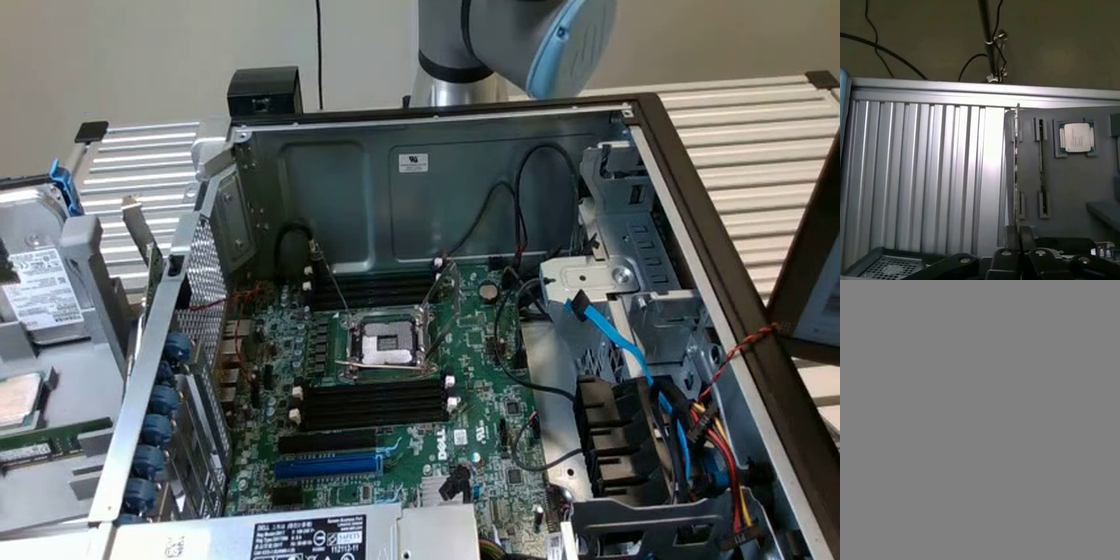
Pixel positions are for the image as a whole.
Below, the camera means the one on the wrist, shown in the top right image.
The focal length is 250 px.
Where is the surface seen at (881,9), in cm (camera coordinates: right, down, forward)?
(-50.2, -66.6, 129.8)

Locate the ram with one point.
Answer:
[1016,169]

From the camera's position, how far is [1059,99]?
15.22 inches

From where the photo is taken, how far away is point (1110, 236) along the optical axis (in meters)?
0.351

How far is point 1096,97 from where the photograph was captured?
1.231ft

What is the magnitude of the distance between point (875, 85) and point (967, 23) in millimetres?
987

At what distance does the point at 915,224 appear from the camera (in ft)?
1.273

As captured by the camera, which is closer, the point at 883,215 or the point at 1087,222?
the point at 1087,222

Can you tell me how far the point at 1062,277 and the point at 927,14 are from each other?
140.6cm

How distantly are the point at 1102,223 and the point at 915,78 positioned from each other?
111.3 cm

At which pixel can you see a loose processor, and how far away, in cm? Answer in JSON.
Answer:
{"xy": [1077, 137], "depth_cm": 35.4}

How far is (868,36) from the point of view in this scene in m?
1.291

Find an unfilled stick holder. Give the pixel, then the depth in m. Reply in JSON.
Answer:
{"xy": [1024, 205], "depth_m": 0.362}

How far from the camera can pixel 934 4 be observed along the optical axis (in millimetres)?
1277

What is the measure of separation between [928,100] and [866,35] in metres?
1.126

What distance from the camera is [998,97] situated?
0.393m

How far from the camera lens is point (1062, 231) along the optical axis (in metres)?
0.360

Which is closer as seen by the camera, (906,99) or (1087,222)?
(1087,222)

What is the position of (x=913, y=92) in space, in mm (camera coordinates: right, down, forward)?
(-107, -76, 407)

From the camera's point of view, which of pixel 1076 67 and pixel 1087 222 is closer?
pixel 1087 222
